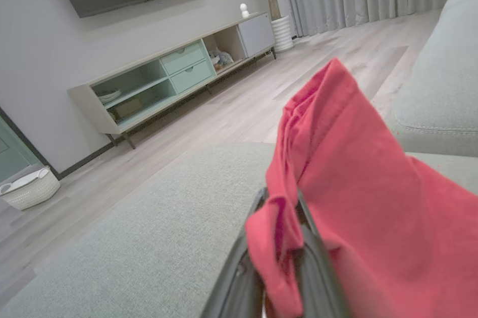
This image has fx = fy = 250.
Determine whether the white basket is narrower than 30cm. True or false?
True.
Estimate the distance that separates the white basket and the low cabinet.
121cm.
Tell me which of the white basket and the low cabinet is more distant from the lens.
The low cabinet.
